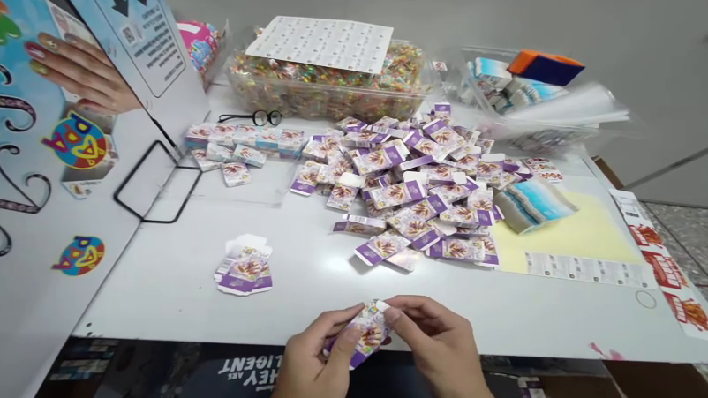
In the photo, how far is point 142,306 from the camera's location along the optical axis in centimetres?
33.9

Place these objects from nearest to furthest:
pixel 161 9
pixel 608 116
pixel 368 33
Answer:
pixel 161 9 → pixel 608 116 → pixel 368 33

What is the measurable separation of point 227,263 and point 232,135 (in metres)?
0.30

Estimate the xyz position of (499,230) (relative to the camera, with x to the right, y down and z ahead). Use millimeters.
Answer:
(255, 75, 510)

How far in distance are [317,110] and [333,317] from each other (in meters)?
0.54

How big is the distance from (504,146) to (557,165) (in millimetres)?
125

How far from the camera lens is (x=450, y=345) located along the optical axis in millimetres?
262

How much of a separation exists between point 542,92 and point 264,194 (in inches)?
27.61

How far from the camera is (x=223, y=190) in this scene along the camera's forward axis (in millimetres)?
470

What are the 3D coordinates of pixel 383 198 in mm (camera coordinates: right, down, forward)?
(44, -1, 439)

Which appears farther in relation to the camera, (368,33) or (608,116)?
(368,33)

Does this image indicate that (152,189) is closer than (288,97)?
Yes

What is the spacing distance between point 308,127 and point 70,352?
99.2 centimetres

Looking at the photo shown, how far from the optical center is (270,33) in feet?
1.87

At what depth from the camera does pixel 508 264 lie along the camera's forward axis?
0.46 m

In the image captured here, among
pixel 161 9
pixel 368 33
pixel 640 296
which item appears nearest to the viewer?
pixel 161 9

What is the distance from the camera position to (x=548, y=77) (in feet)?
2.26

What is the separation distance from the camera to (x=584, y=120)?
53.9cm

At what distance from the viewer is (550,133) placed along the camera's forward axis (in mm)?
605

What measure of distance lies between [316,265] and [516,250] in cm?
33.3

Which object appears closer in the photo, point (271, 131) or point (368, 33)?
point (271, 131)

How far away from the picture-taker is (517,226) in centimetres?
50.2

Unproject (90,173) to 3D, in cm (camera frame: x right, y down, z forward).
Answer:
(-30.4, -3.9, 30.5)
